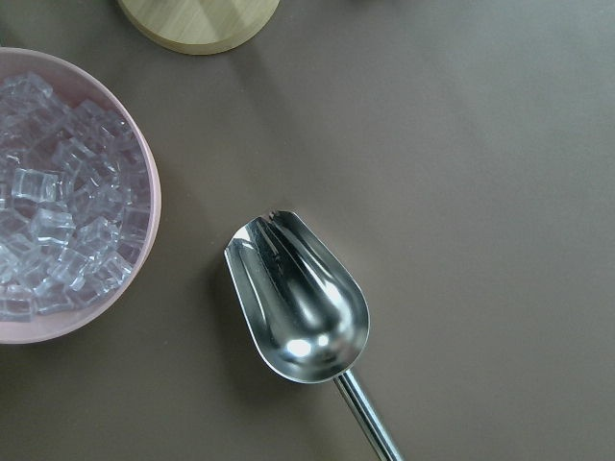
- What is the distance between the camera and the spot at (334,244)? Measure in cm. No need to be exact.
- Around 40cm
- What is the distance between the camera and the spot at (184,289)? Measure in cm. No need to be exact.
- Around 40cm
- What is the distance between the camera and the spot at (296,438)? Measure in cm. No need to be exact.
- Around 41cm
